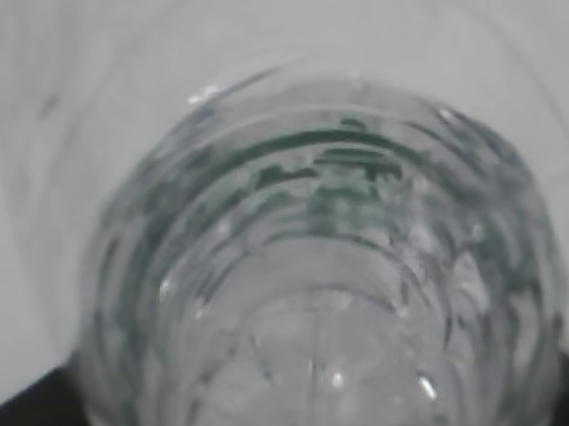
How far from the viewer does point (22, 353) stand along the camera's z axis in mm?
199

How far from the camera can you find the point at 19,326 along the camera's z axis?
0.676ft

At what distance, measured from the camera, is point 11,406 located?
78 millimetres

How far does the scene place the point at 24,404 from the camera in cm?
7.8
